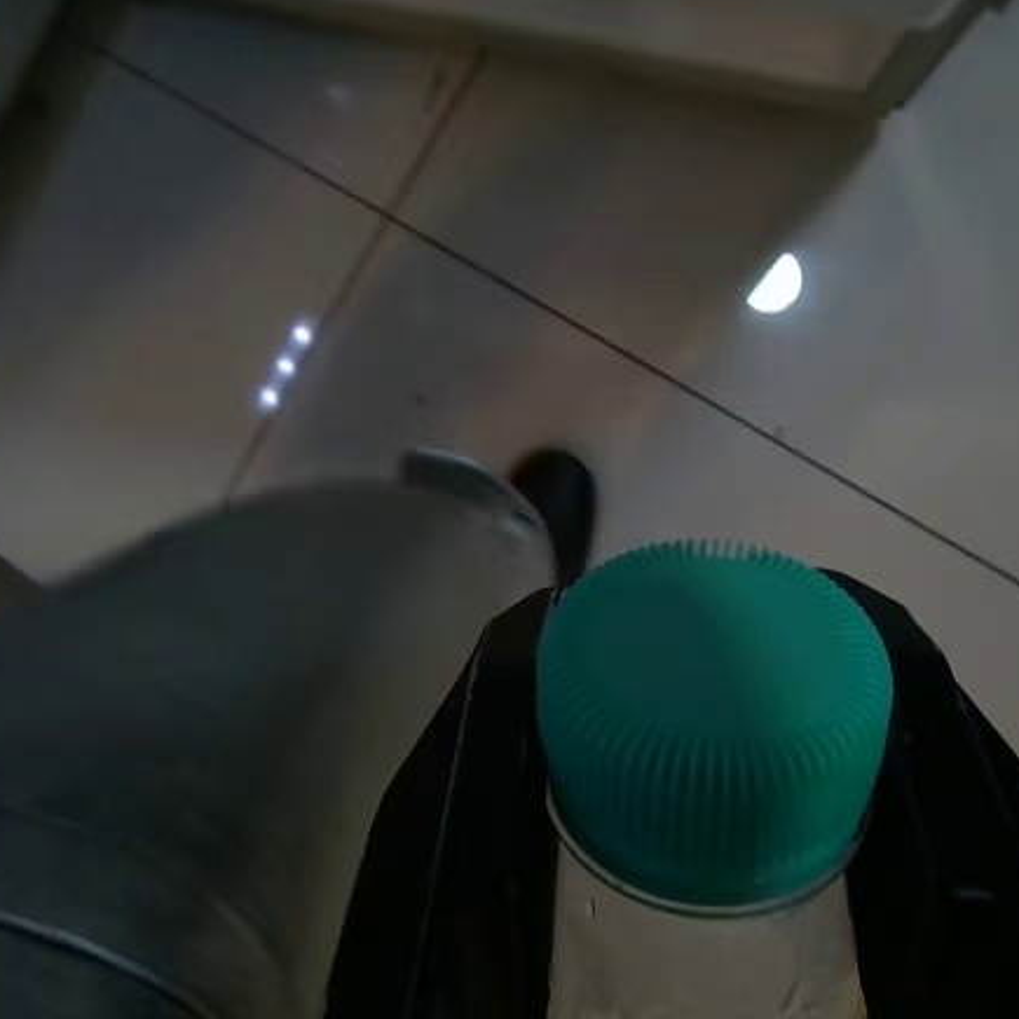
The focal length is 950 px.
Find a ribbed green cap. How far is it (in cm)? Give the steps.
Pixel: (710, 678)
Edge pixels: (715, 544), (715, 907)
Span in the image = 907 - 544 = 363 px
Real span ≈ 2.9 cm
Distance = focal length · real span / span in the image = 950 · 2.9 / 363 = 7.6 cm
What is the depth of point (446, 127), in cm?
66.3
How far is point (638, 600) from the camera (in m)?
0.080
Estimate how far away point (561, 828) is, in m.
0.084
